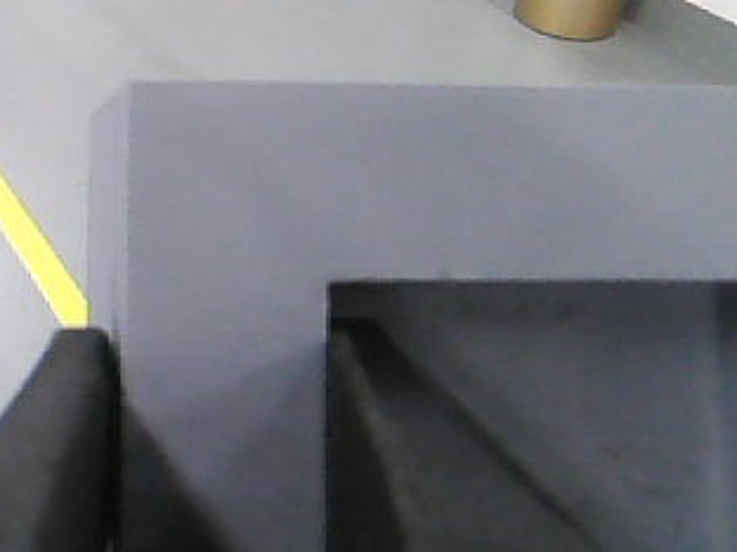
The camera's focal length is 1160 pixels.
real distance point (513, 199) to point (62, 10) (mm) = 2565
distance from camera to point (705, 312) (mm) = 131
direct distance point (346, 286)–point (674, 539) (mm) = 45
